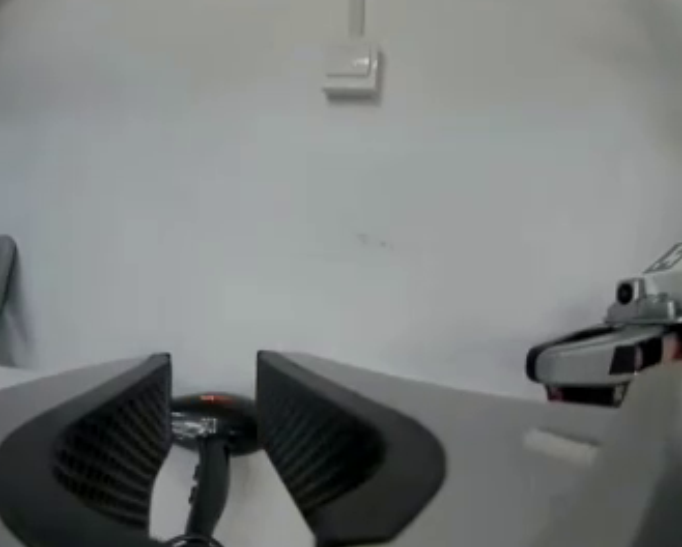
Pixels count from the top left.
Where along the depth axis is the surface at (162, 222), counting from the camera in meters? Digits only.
0.584
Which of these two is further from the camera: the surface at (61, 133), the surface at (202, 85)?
surface at (61, 133)
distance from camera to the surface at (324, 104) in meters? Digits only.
0.486
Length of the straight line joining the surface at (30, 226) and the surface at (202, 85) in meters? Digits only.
0.836
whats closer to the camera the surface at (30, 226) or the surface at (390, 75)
surface at (390, 75)
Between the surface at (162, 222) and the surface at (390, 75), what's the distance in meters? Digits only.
0.531
